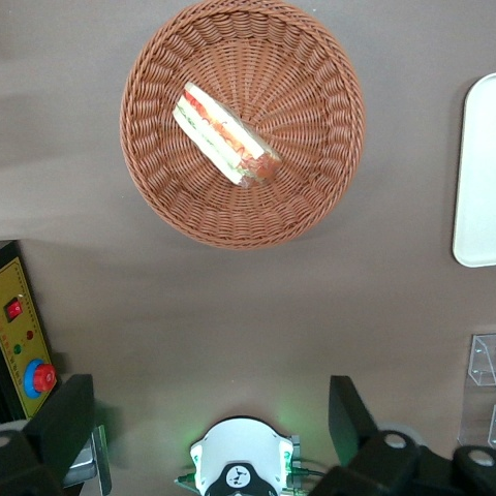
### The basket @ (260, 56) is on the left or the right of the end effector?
Right.

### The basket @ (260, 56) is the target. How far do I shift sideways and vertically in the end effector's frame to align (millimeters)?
34 millimeters to the right; 236 millimeters up.

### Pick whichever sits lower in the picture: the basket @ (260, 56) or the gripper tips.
The gripper tips.

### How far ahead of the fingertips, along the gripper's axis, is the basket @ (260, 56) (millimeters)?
370 millimeters.

